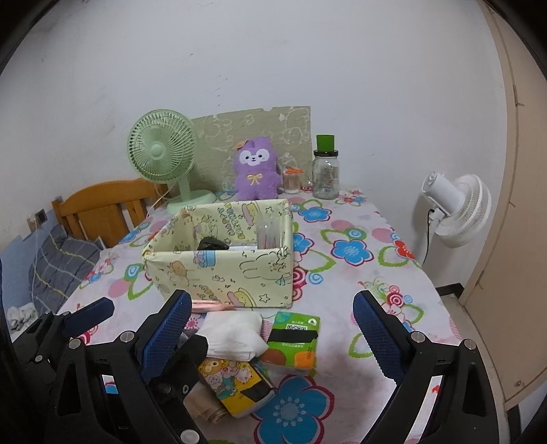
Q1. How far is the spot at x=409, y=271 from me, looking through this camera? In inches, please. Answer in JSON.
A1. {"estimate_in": 11.9}

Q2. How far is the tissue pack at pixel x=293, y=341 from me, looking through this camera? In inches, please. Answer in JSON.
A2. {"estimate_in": 7.9}

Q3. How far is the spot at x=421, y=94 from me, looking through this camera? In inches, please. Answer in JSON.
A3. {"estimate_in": 19.5}

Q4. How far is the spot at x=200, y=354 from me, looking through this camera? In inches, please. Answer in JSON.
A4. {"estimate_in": 3.9}

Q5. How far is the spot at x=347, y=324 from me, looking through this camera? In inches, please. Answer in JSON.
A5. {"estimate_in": 9.3}

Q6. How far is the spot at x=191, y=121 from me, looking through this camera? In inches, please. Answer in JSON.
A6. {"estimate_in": 24.6}

